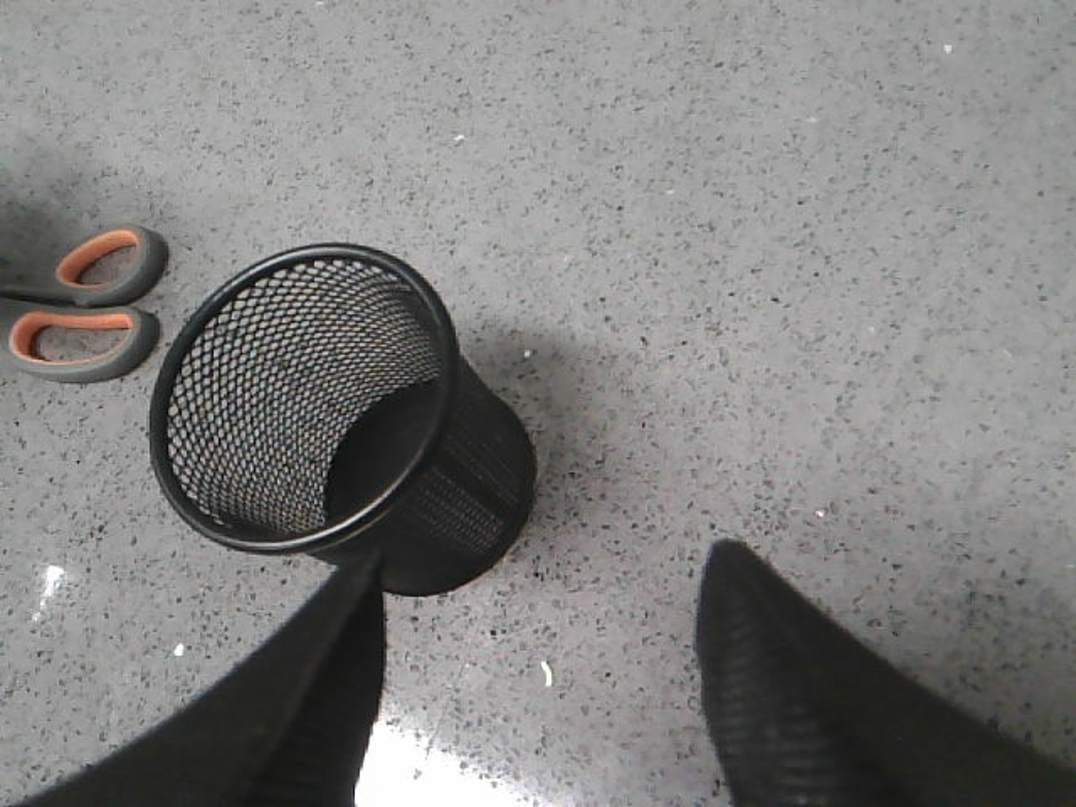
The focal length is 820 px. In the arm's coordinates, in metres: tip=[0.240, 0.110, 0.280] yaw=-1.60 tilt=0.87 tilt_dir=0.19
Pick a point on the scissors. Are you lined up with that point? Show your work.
Scissors: at (27, 293)
Going straight down, the gripper lands at: (683, 718)
Offset right in the picture ≈ -0.278 m
Offset up in the picture ≈ 0.197 m
Picture right, in the arm's axes = (cos(yaw), sin(yaw)) = (cos(-1.60), sin(-1.60)) = (-0.029, -1.000)
Picture up, in the arm's axes = (-sin(yaw), cos(yaw)) = (1.000, -0.029)
Move = offset right × picture right + offset up × picture up = -0.278 × (-0.029, -1.000) + 0.197 × (1.000, -0.029) = (0.205, 0.272) m
Goal = tip + move = (0.240, 0.110) + (0.205, 0.272) = (0.445, 0.382) m
Distance to move = √(0.205² + 0.272²) = 0.341 m
Lined up (within 0.02 m)? 0.341 ≥ 0.02, so no
